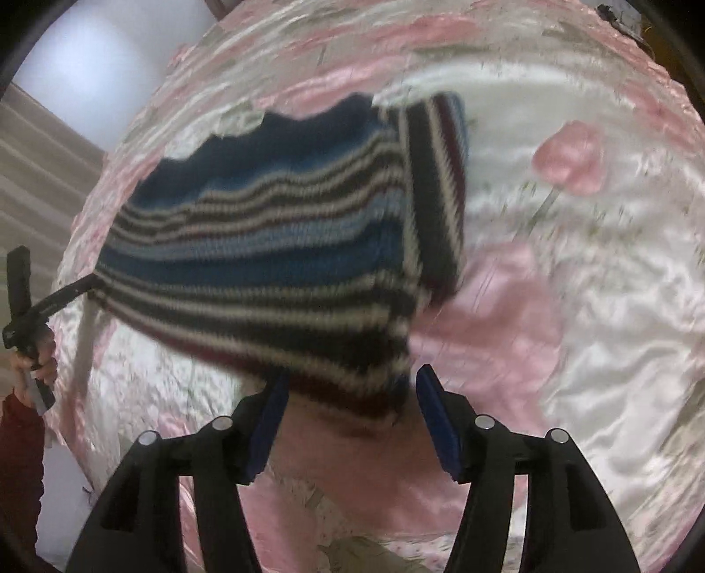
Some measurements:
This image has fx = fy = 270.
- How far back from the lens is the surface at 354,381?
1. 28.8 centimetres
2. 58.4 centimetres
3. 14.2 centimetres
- 3
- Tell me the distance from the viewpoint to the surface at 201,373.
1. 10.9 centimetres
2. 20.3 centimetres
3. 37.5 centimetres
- 2
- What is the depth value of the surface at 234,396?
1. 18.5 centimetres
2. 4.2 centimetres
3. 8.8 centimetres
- 1
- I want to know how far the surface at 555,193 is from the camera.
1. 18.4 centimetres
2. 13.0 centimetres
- 2
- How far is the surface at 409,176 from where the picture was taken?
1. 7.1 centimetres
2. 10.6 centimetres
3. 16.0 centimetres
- 3
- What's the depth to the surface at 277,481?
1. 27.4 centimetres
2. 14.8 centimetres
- 2
